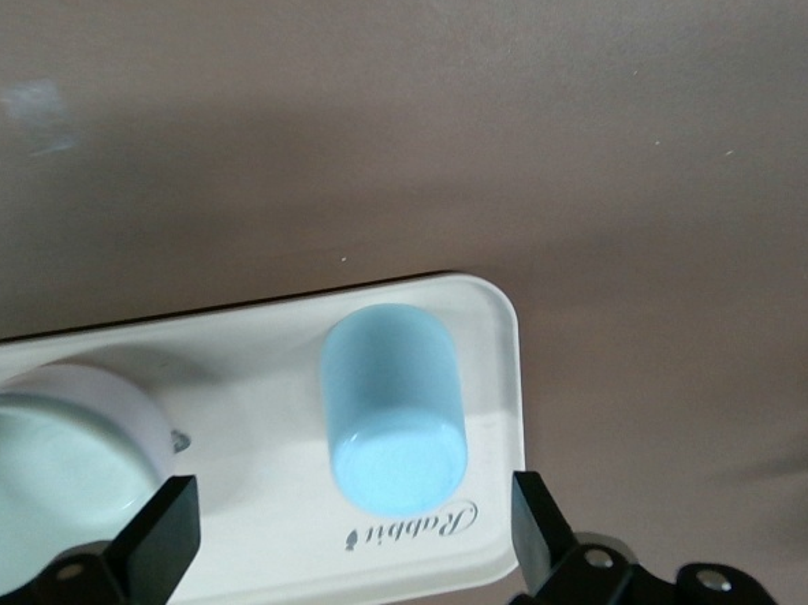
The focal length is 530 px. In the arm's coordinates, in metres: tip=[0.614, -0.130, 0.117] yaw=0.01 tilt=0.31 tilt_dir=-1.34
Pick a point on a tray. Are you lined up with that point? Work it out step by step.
Tray: at (264, 552)
Spot straight below the gripper: (355, 370)
Error right in the picture ≈ -0.064 m
Error up in the picture ≈ -0.165 m
Picture right, in the arm's axes = (cos(yaw), sin(yaw)) = (cos(0.01), sin(0.01)) = (1.000, 0.010)
Picture up, in the arm's axes = (-sin(yaw), cos(yaw)) = (-0.010, 1.000)
Move = error right · picture right + error up · picture up = -0.064 · (1.000, 0.010) + (-0.165) · (-0.010, 1.000) = (-0.062, -0.166) m
Target = tip + move = (0.614, -0.130) + (-0.062, -0.166) = (0.552, -0.296) m
Distance to move = √((-0.062)² + (-0.166)²) = 0.177 m
Lined up (within 0.02 m)? 0.177 ≥ 0.02, so no
